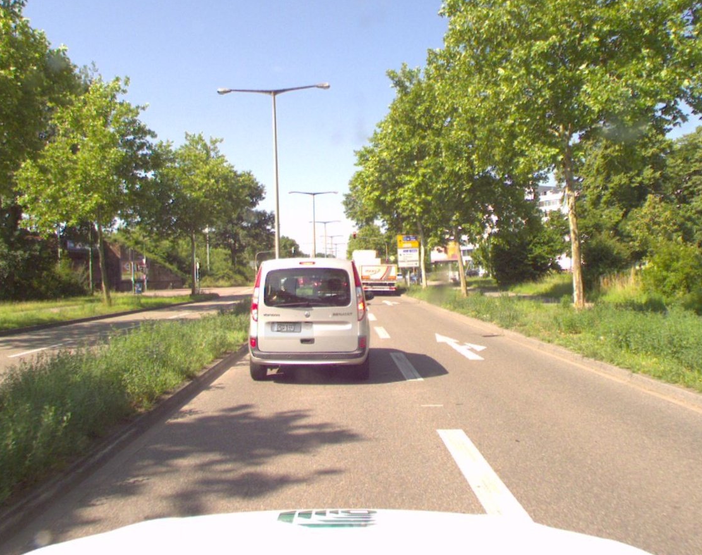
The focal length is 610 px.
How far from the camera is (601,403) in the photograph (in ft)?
23.8

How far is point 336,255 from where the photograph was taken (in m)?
8.42

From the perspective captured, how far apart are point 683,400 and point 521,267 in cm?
4036

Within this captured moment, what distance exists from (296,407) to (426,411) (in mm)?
1461

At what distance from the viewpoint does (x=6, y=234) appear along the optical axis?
38928 mm

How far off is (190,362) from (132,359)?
107 centimetres

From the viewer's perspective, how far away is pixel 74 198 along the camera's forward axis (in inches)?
1043

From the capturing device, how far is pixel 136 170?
31.9 metres

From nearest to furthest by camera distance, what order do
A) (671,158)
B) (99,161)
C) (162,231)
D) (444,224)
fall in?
(99,161), (444,224), (162,231), (671,158)

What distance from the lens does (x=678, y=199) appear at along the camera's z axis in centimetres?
8165

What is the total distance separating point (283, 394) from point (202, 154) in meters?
42.2

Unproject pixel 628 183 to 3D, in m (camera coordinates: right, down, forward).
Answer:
(34.70, -11.72, 79.62)

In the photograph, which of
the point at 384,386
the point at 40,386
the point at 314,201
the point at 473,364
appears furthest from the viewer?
the point at 314,201

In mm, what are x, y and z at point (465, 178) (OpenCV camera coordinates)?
(4974, -4382, 27727)

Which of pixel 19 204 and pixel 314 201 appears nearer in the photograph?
pixel 19 204

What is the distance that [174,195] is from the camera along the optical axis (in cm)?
4626

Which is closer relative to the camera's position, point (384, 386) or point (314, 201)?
point (384, 386)

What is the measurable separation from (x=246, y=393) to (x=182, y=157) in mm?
42110

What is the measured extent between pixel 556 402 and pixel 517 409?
69 centimetres

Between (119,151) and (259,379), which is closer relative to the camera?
(259,379)

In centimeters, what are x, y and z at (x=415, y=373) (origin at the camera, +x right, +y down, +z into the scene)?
(94, 143, 933)

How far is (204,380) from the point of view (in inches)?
344

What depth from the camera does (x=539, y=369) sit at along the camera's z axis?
981 centimetres
